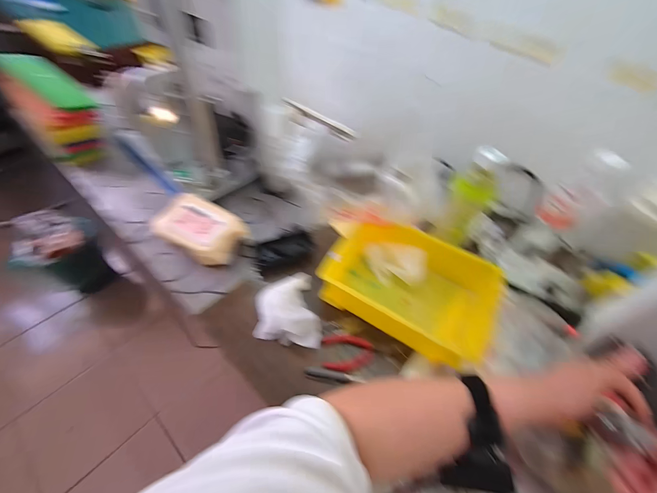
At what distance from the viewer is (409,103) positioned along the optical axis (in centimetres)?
68.4

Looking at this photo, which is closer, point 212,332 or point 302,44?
point 212,332

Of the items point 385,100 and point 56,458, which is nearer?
point 385,100

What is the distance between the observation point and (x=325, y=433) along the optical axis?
9.11 inches

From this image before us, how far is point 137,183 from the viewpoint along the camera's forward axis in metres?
0.639

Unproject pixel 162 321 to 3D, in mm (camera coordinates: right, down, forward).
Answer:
(-645, 291, 1110)

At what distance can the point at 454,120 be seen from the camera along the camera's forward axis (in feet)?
2.098

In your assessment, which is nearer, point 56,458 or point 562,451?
point 562,451

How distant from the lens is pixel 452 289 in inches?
17.77

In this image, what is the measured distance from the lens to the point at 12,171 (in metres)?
1.441

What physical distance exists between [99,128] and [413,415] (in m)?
0.857

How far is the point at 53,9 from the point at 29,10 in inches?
3.11

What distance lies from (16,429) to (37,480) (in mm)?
191

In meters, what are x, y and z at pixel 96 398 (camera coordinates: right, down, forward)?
(-0.761, 0.498, 0.932)

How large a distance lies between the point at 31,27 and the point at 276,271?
3.900 feet

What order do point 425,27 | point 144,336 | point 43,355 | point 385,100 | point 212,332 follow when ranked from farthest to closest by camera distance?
point 43,355 > point 144,336 > point 385,100 > point 425,27 > point 212,332

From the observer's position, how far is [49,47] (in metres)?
0.925

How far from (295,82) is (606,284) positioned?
2.579 ft

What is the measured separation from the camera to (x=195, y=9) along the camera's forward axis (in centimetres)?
46.2

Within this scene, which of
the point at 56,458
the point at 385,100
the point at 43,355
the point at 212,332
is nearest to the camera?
the point at 212,332

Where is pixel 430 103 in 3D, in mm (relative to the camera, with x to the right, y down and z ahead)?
(235, -330, 658)

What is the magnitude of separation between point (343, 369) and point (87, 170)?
69.1 cm

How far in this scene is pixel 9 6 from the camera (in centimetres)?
110.0
